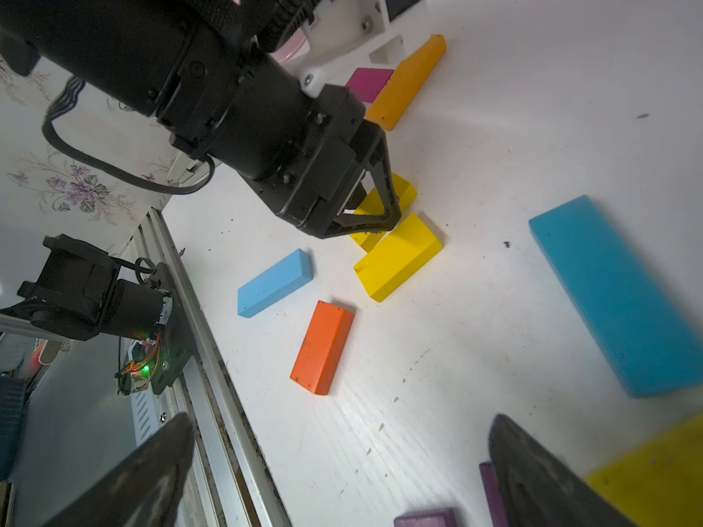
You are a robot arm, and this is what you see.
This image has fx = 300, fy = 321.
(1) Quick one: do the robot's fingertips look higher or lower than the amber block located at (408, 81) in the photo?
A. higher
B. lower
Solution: B.
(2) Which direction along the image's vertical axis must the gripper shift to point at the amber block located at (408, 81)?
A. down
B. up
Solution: B.
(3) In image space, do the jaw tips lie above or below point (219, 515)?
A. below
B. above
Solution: B.
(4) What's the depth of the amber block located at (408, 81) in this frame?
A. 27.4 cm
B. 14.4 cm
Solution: A.
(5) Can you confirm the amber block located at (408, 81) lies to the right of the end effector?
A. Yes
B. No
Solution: A.
